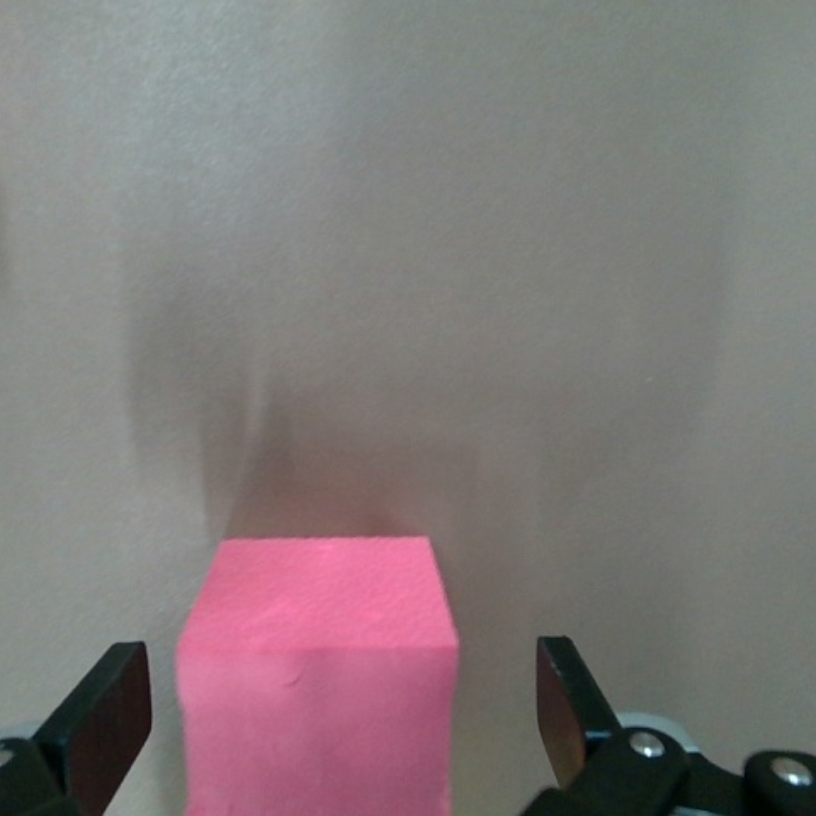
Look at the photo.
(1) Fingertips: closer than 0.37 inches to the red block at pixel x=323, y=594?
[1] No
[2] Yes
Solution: 1
